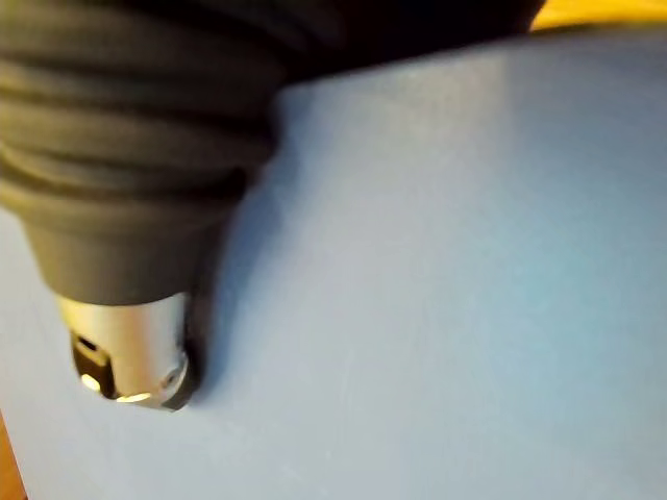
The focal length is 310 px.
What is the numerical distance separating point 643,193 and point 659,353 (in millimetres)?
43

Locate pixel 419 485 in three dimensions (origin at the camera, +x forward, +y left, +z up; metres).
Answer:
(0.122, -0.037, -0.086)

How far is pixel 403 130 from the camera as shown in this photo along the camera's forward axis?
106 millimetres

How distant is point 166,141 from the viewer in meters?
0.063

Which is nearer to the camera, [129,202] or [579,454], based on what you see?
[129,202]

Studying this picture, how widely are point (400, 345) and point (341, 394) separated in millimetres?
34

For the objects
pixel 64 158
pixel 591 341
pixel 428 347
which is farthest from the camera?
pixel 428 347

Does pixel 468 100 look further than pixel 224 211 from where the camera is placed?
Yes

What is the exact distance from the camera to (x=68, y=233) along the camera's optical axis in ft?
0.227

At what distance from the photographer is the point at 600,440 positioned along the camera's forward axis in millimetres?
90

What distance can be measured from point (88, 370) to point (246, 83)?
9.5 cm

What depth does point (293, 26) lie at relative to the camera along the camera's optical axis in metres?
0.065

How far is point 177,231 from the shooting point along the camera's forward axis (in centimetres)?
7.5

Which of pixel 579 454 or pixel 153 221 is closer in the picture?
pixel 153 221

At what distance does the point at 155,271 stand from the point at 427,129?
0.093 m

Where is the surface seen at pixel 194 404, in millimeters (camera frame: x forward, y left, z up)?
(171, 70, -77)

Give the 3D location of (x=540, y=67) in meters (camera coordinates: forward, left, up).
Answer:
(0.086, -0.060, 0.055)

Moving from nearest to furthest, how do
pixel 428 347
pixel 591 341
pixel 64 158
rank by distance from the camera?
pixel 64 158
pixel 591 341
pixel 428 347

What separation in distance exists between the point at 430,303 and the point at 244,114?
8.5 cm

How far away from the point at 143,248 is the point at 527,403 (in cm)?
12.1

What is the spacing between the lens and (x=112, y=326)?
85 millimetres

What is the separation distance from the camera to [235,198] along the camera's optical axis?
7.8 cm

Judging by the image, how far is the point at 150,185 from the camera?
0.067 metres
